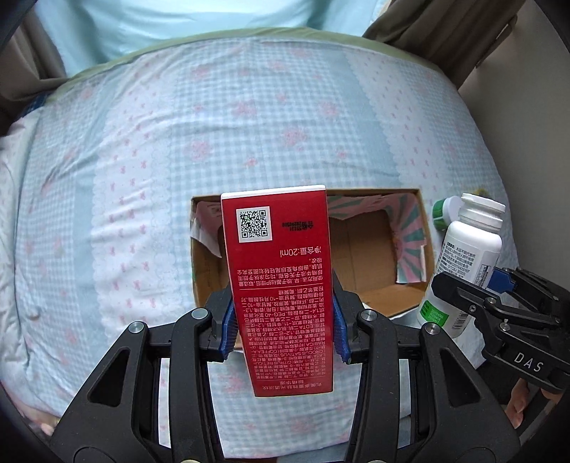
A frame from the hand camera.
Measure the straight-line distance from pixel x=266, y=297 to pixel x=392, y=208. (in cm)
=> ~33.9 cm
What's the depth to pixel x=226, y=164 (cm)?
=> ~36.4 cm
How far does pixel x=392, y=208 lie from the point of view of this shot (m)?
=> ~0.355 m
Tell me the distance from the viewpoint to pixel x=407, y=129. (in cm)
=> ~45.2 cm
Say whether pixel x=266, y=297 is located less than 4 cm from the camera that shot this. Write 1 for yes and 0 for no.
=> 0
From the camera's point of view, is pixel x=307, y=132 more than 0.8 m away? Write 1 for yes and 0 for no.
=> 0
